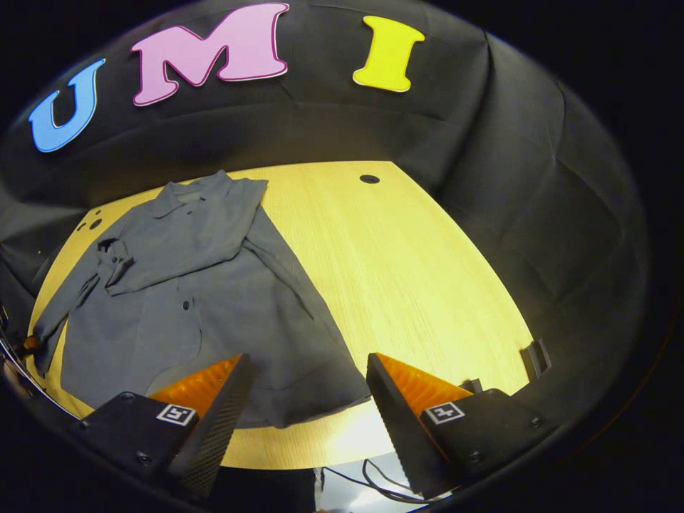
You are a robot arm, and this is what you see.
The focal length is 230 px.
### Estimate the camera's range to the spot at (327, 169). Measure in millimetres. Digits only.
607

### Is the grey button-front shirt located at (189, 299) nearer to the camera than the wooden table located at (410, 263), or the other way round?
grey button-front shirt

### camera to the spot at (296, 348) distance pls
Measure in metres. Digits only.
0.248

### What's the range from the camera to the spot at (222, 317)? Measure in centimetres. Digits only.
26.4

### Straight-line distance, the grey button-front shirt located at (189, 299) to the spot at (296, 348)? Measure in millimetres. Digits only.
174

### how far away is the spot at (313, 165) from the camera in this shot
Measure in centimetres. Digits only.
62.2

